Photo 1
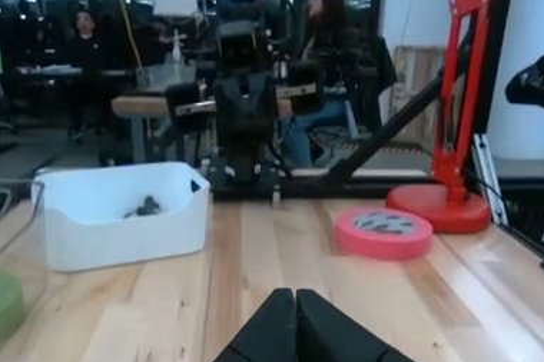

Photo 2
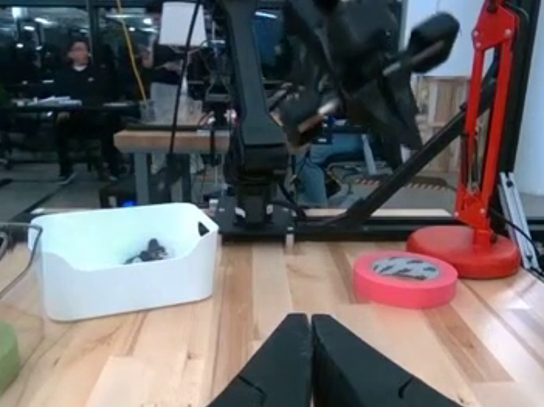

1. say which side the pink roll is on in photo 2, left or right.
Right.
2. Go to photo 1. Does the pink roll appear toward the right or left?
Right.
